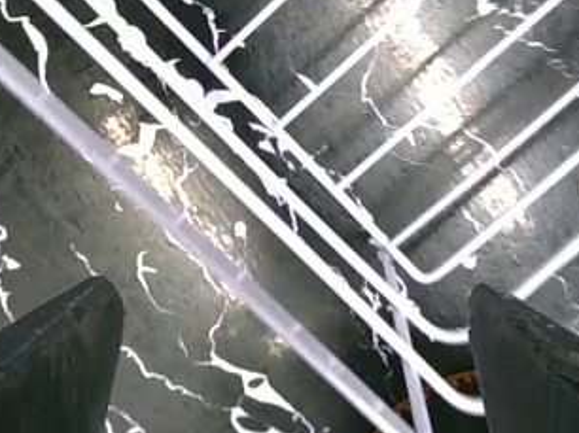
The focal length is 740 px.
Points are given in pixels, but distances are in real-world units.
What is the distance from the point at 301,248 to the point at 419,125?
0.063 m

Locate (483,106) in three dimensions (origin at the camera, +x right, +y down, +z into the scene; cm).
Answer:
(7.1, -4.0, 26.7)

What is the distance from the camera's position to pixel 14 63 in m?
0.247

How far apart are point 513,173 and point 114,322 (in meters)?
0.182

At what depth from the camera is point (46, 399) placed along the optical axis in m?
0.104

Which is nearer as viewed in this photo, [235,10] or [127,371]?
[235,10]

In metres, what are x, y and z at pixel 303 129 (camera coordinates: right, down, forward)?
(0.005, -0.031, 0.264)

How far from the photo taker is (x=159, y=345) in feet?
0.945

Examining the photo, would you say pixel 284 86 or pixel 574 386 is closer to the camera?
pixel 574 386

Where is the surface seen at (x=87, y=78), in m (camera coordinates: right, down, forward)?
(-0.068, -0.047, 0.251)

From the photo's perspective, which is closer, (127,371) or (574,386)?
(574,386)

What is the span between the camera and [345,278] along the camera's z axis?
0.286 metres

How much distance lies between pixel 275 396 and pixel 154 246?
8.0cm

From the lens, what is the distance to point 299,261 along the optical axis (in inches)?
11.08

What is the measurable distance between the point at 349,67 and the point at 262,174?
0.050 metres

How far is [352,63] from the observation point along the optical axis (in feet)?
0.844

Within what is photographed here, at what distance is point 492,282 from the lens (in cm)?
29.2

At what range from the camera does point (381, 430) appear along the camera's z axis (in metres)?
0.293

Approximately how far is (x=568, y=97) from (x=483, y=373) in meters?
0.165

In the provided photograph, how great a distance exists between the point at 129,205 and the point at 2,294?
5.9cm

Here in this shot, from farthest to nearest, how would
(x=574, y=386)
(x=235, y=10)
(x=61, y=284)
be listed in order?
1. (x=61, y=284)
2. (x=235, y=10)
3. (x=574, y=386)

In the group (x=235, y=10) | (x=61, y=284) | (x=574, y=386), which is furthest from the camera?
(x=61, y=284)

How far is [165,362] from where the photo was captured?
29.1 cm
